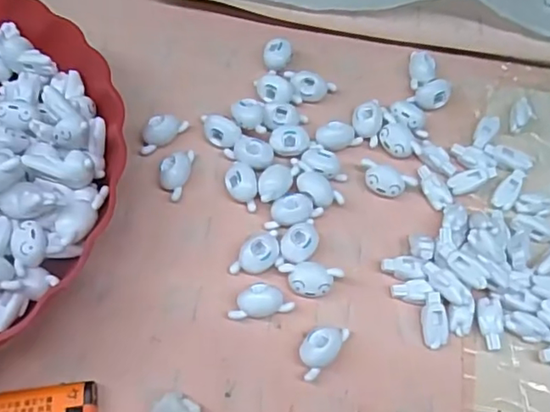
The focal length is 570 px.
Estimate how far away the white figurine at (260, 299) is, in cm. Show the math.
Edges: (228, 311), (294, 306)
True size ~ 3.6 cm
Size in pixels = sqrt((294 - 228)**2 + (311 - 306)**2) = 66 px
Depth = focal length * true size / size in pixels = 570 * 3.6 / 66 = 31.1 cm
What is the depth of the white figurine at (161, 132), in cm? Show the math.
Edges: (140, 151), (189, 123)
True size ~ 3.5 cm
Size in pixels = sqrt((189 - 140)**2 + (151 - 123)**2) = 56 px
Depth = focal length * true size / size in pixels = 570 * 3.5 / 56 = 35.6 cm
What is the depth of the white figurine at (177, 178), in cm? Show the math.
Edges: (189, 149), (175, 202)
True size ~ 3.2 cm
Size in pixels = sqrt((189 - 175)**2 + (202 - 149)**2) = 55 px
Depth = focal length * true size / size in pixels = 570 * 3.2 / 55 = 33.2 cm
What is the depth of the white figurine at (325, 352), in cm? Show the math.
Edges: (338, 327), (305, 380)
True size ~ 3.2 cm
Size in pixels = sqrt((338 - 305)**2 + (380 - 327)**2) = 62 px
Depth = focal length * true size / size in pixels = 570 * 3.2 / 62 = 29.4 cm
